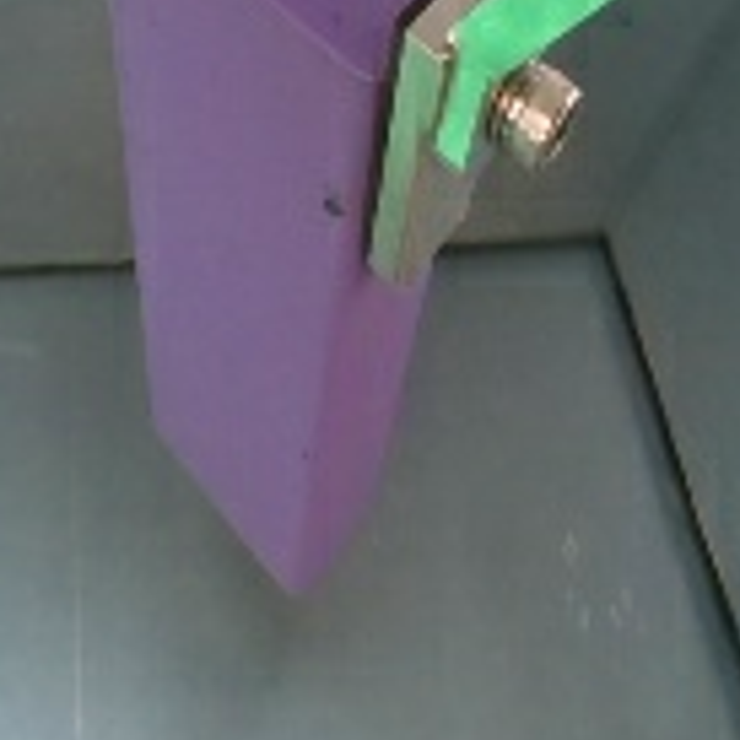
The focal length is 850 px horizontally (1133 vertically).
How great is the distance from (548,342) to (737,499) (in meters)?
0.087

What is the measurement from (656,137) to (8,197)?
29.8cm

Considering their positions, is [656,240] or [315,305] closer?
[315,305]

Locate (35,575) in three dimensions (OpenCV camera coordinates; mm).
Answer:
(-128, 60, 314)

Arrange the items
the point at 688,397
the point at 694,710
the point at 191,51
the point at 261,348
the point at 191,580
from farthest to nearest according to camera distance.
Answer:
the point at 688,397, the point at 694,710, the point at 191,580, the point at 261,348, the point at 191,51

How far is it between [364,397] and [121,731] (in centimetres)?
17.2

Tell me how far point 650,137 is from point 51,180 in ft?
0.906

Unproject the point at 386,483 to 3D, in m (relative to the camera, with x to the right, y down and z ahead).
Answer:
(0.005, 0.034, 0.359)

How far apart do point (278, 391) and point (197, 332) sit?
2.5cm

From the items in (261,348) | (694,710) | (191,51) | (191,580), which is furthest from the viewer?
(694,710)

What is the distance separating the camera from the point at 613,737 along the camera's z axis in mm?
340

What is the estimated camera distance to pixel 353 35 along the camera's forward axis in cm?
11.3

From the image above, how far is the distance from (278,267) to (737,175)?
30.3 cm

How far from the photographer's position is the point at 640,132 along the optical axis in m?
0.411

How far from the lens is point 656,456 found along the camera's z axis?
39.0cm

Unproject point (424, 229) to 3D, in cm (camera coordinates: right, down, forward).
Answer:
(0.8, -1.6, 13.2)

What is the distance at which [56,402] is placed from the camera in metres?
0.341

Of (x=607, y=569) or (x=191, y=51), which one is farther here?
(x=607, y=569)

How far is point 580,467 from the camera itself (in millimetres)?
381

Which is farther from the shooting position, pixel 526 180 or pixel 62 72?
pixel 526 180

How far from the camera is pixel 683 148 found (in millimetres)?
408

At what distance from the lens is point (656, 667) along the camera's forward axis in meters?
0.354

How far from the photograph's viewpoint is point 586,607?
35.7 cm
